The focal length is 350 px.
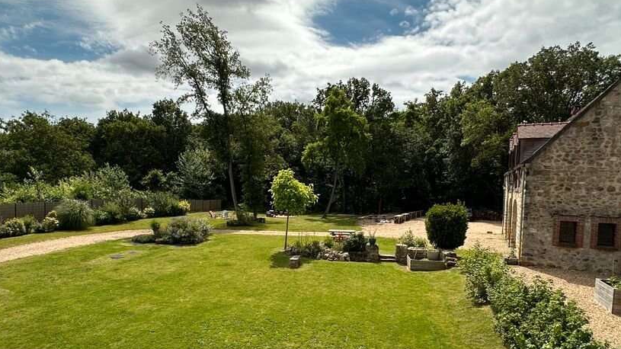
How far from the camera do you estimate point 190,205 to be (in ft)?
117

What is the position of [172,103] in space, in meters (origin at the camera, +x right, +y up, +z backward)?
(-22.12, 11.17, -56.34)

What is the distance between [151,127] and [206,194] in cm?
1889

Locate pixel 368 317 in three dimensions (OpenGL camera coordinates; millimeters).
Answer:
(1559, -3926, -9480)

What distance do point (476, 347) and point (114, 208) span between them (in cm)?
2706

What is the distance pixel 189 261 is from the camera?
1553cm

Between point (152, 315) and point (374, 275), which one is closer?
point (152, 315)

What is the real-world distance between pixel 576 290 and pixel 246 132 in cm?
2546

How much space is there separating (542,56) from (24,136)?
177ft

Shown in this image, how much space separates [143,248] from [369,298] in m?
12.9

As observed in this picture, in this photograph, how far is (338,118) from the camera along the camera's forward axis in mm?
34398

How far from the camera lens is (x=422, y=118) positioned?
43.9m

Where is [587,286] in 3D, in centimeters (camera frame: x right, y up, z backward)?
(957, -395, -1249)

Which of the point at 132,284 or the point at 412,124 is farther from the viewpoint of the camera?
the point at 412,124

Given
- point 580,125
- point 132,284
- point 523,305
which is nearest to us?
point 523,305

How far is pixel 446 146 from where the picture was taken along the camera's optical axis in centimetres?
3805

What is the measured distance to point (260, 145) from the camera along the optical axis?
3160 centimetres

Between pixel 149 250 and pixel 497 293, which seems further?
pixel 149 250

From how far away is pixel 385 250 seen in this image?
17.8m

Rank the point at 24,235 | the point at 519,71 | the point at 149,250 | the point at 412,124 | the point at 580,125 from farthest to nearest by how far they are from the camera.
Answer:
the point at 412,124, the point at 519,71, the point at 24,235, the point at 149,250, the point at 580,125

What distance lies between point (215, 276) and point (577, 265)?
14454mm

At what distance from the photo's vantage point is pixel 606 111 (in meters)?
14.2

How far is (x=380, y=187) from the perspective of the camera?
130 feet
